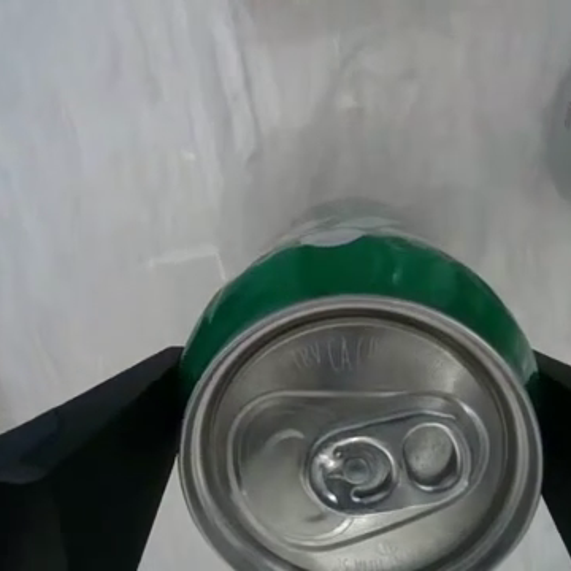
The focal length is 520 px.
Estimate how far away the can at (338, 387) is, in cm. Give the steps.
True span ≈ 5.2 cm
Edge pixels: (187, 387), (524, 387)
Span in the image = 524 − 187 = 337 px
Depth = focal length × true span / span in the image = 520 × 5.2 / 337 = 8.0 cm
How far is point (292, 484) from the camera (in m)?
0.082
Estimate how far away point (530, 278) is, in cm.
17.4
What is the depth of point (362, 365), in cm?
7.9
